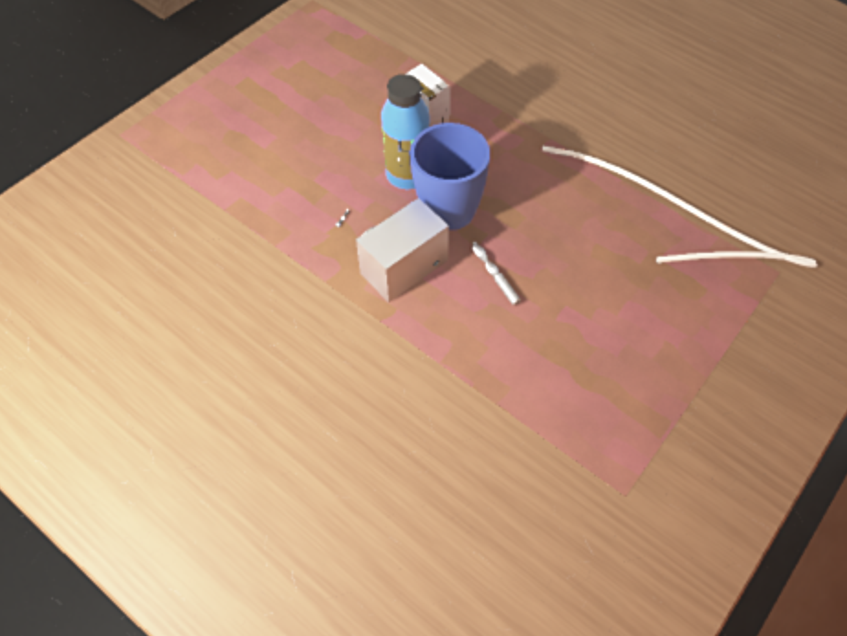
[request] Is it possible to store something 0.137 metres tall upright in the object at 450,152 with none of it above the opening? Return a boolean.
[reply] false
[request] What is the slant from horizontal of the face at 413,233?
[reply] around 1 degree
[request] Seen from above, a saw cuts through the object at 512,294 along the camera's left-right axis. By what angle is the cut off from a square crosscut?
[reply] around 27 degrees
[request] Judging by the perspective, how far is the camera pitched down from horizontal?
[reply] around 59 degrees
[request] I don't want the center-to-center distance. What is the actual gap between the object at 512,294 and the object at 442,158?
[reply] around 0.023 metres
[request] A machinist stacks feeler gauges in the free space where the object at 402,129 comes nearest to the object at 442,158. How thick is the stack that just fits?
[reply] around 0.005 metres
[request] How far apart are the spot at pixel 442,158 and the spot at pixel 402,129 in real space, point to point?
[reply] around 0.055 metres
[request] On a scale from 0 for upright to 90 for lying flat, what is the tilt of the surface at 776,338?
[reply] around 90 degrees
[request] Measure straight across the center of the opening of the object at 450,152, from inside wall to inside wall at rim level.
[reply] around 0.064 metres
